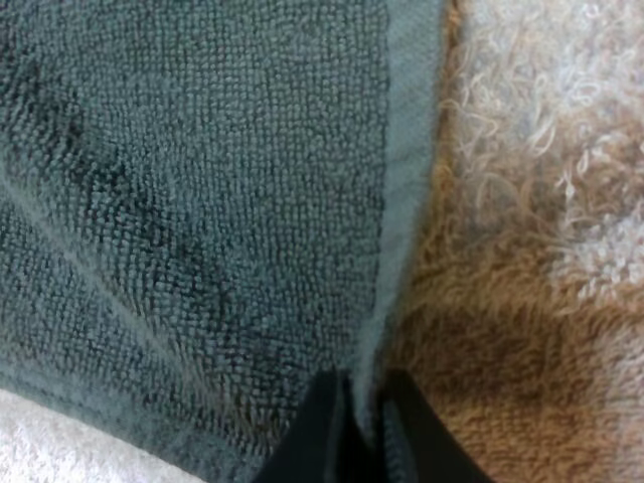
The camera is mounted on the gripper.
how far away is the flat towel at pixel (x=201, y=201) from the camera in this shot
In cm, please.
13.8 cm.
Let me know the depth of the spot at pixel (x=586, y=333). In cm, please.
13.4 cm.
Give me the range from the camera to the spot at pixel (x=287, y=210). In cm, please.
13.2 cm.
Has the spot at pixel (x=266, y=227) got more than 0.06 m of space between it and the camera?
Yes.
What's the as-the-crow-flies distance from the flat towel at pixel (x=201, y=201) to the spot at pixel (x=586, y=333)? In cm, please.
8.9 cm.
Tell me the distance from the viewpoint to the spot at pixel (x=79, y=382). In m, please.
0.145 m.
